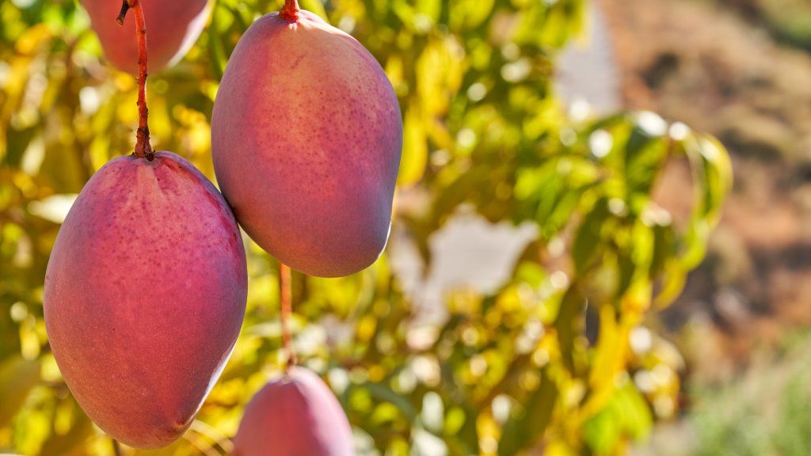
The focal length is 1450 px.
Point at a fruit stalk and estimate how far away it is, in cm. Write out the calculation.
Pixel: (286, 313)
Endpoints: (282, 263), (286, 370)
Apparent size = √((286 - 282)² + (370 - 263)²) = 107 px
Real size ≈ 5.3 cm
Depth = focal length · real size / apparent size = 1450 · 5.3 / 107 = 71.8 cm
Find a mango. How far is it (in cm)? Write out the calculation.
Pixel: (146, 295)
Endpoints: (134, 446), (156, 154)
Apparent size = √((156 - 134)² + (446 - 154)²) = 293 px
Real size ≈ 12.0 cm
Depth = focal length · real size / apparent size = 1450 · 12.0 / 293 = 59.4 cm
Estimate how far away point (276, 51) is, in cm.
62.1
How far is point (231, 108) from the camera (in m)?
0.621
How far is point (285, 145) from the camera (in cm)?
61.1
